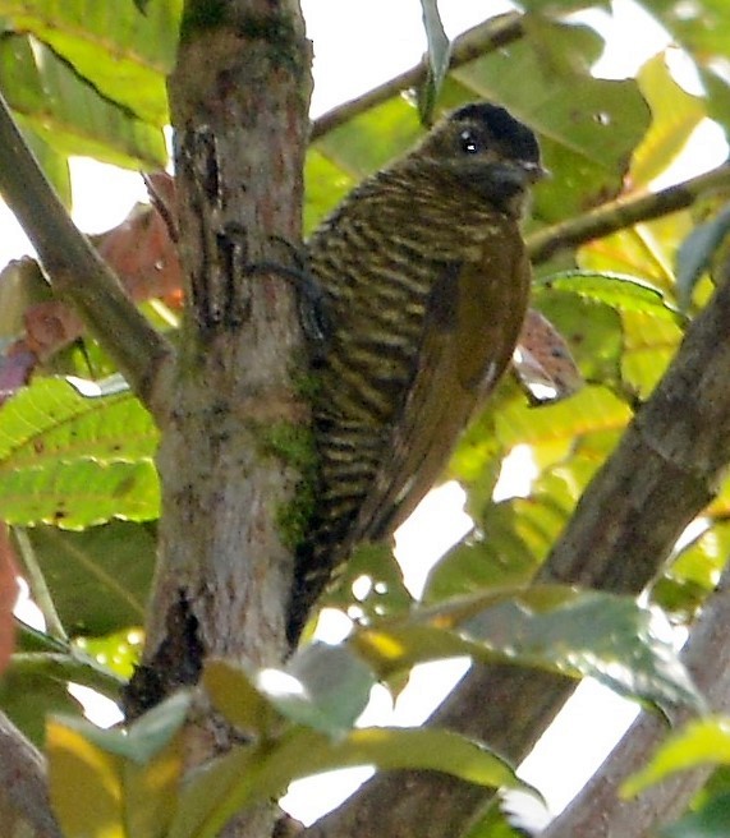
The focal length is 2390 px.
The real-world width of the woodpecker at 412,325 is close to 58 mm.
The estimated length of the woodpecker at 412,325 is 155 mm.
